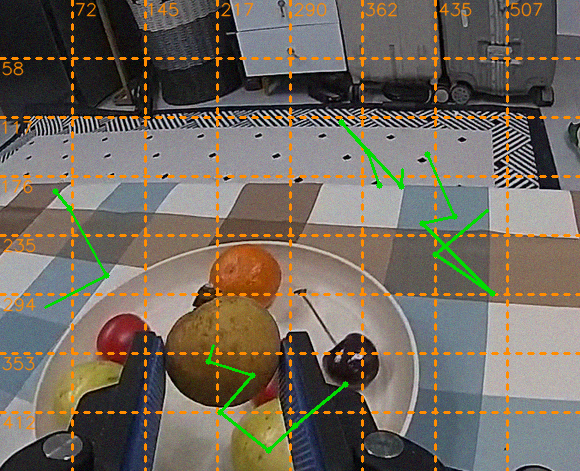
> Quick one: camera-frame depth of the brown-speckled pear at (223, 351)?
about 4.4 inches
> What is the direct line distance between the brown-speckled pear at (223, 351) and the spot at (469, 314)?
about 8.2 inches
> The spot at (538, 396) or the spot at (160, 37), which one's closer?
the spot at (538, 396)
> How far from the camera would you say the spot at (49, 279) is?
about 14.6 inches
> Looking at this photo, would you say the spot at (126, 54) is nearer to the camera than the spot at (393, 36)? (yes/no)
no
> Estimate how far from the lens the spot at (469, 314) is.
about 11.1 inches
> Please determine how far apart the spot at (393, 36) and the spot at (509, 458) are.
about 56.0 inches
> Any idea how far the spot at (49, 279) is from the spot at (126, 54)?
about 69.5 inches
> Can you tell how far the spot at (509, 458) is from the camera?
about 8.2 inches
